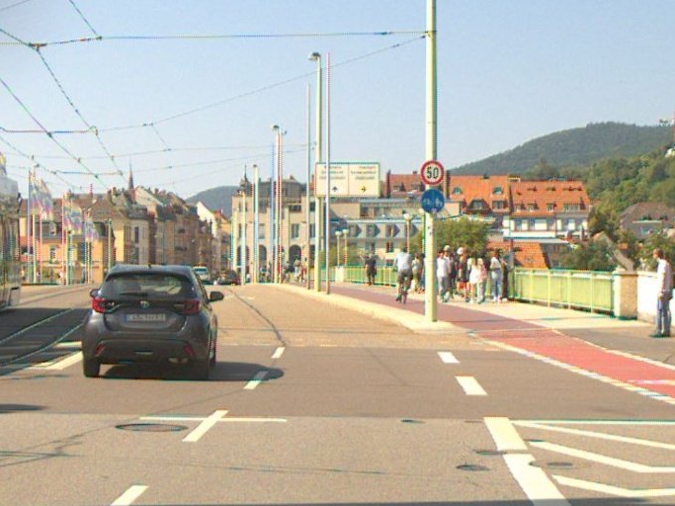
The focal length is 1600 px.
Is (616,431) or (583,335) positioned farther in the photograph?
(583,335)

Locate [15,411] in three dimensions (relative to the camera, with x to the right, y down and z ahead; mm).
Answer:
(-3308, 1551, 16201)

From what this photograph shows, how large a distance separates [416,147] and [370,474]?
2733 centimetres

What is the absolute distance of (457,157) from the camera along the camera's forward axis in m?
38.9

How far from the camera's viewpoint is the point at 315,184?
7490 centimetres

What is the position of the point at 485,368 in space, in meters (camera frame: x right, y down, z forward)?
(2.27, 1.68, 24.63)

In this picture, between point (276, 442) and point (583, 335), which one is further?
point (583, 335)

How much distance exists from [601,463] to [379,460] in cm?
178

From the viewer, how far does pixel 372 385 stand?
20.8m

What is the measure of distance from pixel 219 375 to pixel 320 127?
54.1 m

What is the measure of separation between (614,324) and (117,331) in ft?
59.1

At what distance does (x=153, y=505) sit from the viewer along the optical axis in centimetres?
1025

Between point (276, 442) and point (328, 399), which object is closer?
point (276, 442)

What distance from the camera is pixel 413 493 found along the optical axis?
11092 mm

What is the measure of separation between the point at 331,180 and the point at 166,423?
59.8 m

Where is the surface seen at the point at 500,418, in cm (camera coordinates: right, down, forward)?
(167, 163, 1659)

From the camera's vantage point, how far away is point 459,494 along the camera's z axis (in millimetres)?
11179

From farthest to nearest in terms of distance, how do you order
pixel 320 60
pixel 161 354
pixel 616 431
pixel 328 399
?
pixel 320 60, pixel 161 354, pixel 328 399, pixel 616 431

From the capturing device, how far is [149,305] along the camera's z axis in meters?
20.8

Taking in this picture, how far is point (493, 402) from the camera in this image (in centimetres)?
1854

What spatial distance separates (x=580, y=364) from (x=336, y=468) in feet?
45.7

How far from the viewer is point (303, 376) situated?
2202 centimetres

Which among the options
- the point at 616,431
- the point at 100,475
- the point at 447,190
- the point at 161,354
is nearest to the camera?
the point at 100,475
